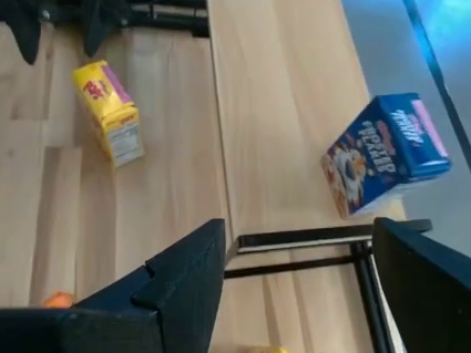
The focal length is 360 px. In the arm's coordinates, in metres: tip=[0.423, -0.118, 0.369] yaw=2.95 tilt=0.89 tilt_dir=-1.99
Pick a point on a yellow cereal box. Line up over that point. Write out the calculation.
Yellow cereal box: at (109, 104)
Where the gripper would land: (193, 329)
Gap right in the image ≈ -0.123 m
Gap up in the image ≈ 0.207 m
Image right, in the arm's axes = (cos(yaw), sin(yaw)) = (cos(2.95), sin(2.95)) = (-0.982, 0.190)
Image up, in the arm's axes = (-sin(yaw), cos(yaw)) = (-0.190, -0.982)
Move = gap right * image right + gap up * image up = -0.123 * (-0.982, 0.190) + 0.207 * (-0.190, -0.982) = (0.081, -0.227) m
New position = tip + move = (0.423, -0.118) + (0.081, -0.227) = (0.504, -0.345) m
Length of the move = sqrt(0.081^2 + (-0.227)^2) = 0.241 m
Lined up to begin with (within 0.02 m)? 0.241 >= 0.02, so no
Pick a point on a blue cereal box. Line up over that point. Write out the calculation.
Blue cereal box: at (387, 155)
Where the gripper would land: (193, 329)
Gap right in the image ≈ 0.124 m
Gap up in the image ≈ 0.118 m
Image right, in the arm's axes = (cos(yaw), sin(yaw)) = (cos(2.95), sin(2.95)) = (-0.982, 0.190)
Image up, in the arm's axes = (-sin(yaw), cos(yaw)) = (-0.190, -0.982)
Move = gap right * image right + gap up * image up = 0.124 * (-0.982, 0.190) + 0.118 * (-0.190, -0.982) = (-0.144, -0.092) m
New position = tip + move = (0.423, -0.118) + (-0.144, -0.092) = (0.279, -0.210) m
Length of the move = sqrt((-0.144)^2 + (-0.092)^2) = 0.171 m
Lined up to begin with (within 0.02 m)? 0.171 >= 0.02, so no
